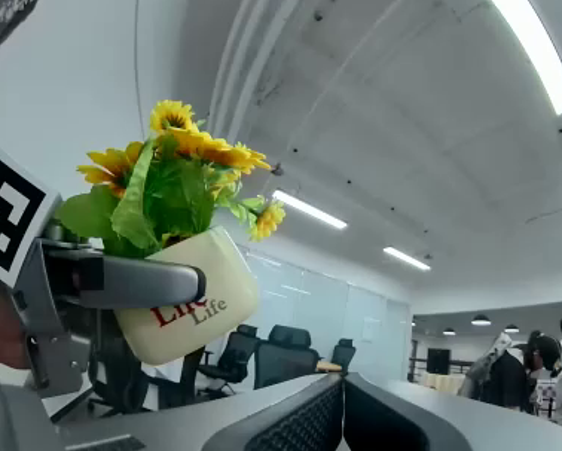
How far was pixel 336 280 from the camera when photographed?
4.531 meters

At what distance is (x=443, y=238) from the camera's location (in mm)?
4155

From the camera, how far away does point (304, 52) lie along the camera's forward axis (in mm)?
2313

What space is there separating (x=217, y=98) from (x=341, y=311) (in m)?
4.124

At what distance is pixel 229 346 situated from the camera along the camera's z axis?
3155 millimetres

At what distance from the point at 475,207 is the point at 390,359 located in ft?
12.645

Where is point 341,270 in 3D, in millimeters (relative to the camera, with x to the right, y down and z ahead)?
(1260, 948, 4627)

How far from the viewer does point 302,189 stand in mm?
4207

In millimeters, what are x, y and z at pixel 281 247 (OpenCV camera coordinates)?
(7, 433, 4493)

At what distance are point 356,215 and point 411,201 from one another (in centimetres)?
111.5

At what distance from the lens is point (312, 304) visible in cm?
424.7

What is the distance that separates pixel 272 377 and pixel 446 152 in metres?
3.403

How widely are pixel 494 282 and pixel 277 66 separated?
17.010 ft

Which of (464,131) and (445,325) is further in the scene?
(445,325)

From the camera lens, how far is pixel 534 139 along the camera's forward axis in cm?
161.8

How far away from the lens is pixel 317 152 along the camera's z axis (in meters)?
3.567

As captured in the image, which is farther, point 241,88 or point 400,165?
point 400,165

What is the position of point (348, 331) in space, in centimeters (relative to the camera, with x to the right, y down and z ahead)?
(132.5, 220.2, 420.3)

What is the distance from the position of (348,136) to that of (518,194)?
2.905 metres

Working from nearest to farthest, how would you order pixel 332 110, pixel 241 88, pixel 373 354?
pixel 241 88 < pixel 332 110 < pixel 373 354

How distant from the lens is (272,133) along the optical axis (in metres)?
3.579

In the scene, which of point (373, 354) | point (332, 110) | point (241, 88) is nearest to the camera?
point (241, 88)

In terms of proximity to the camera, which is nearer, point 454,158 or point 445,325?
point 454,158
